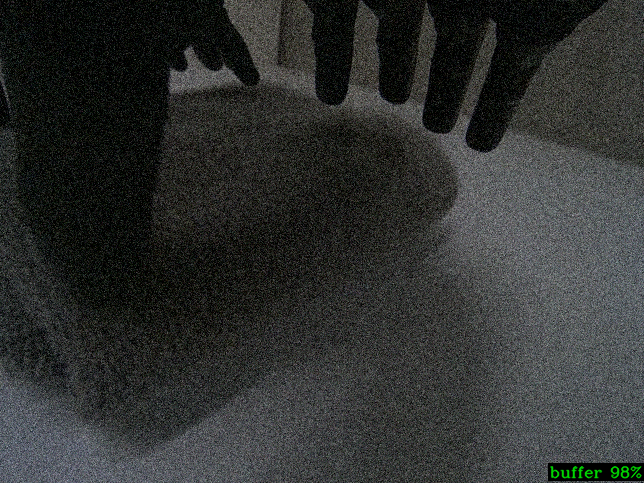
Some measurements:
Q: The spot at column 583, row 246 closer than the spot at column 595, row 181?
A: Yes.
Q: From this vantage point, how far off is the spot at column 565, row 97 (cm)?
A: I'd estimate 54.3 centimeters.
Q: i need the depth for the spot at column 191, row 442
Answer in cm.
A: Close to 16.9 centimeters.
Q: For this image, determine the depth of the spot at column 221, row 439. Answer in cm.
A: Approximately 17.1 centimeters.
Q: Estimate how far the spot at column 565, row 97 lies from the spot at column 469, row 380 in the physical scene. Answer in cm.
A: Estimated: 50.4 centimeters.
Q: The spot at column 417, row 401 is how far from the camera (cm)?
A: About 19.5 centimeters.
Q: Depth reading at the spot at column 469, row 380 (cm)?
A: I'd estimate 20.8 centimeters.
